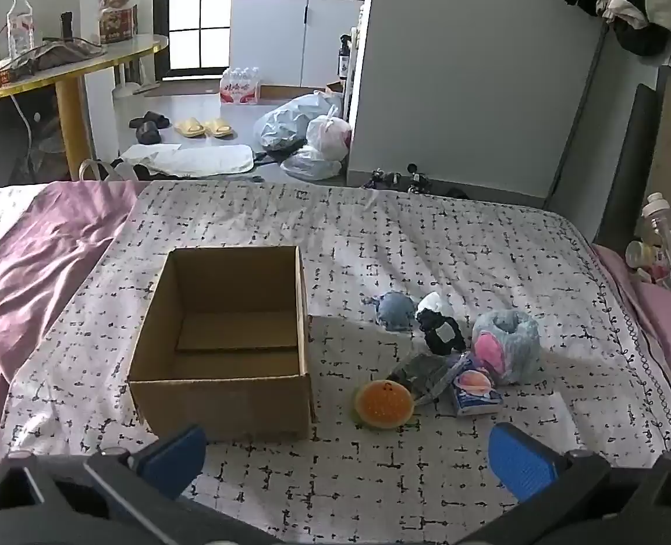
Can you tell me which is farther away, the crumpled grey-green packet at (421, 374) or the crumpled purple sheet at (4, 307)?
The crumpled purple sheet.
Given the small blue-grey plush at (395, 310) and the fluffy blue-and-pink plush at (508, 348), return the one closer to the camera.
The fluffy blue-and-pink plush.
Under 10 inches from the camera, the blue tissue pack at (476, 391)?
No.
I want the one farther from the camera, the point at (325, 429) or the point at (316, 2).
The point at (316, 2).
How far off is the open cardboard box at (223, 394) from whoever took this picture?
Approx. 13.1 inches.
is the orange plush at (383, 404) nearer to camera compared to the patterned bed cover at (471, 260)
Yes.
